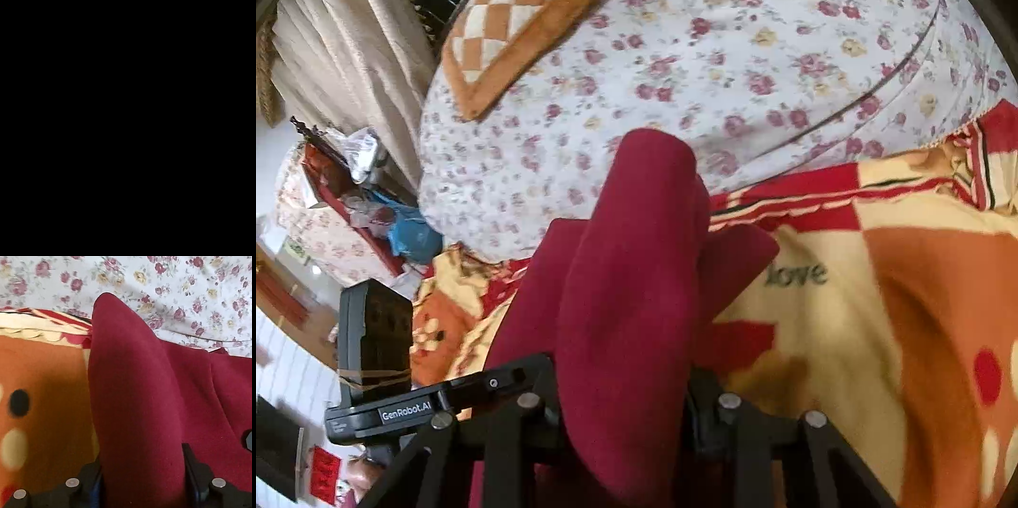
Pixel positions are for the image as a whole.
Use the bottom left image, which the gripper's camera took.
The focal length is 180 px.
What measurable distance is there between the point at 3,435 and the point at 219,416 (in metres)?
0.197

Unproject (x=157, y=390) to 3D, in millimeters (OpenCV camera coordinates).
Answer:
(18, 5, 108)

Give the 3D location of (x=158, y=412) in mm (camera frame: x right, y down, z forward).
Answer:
(18, 17, 98)

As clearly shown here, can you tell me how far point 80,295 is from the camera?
0.905 ft

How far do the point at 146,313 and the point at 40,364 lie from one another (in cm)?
20.6

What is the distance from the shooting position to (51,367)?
8.70 inches

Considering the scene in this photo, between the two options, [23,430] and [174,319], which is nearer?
[23,430]

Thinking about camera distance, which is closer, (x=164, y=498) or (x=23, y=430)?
(x=164, y=498)

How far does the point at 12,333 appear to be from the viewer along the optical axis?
23.1 cm

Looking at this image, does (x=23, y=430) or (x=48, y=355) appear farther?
(x=48, y=355)

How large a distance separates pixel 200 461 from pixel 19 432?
16.3cm

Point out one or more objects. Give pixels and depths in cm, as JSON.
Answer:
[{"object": "dark red knitted garment", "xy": [206, 409], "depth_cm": 13.3}]

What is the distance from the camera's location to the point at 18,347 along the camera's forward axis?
21.7 cm

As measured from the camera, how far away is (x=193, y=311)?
0.344m

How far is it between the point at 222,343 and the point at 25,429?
17.57 inches

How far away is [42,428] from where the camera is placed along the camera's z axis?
0.166 metres

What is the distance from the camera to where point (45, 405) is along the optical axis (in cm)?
18.5

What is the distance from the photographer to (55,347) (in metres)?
0.247
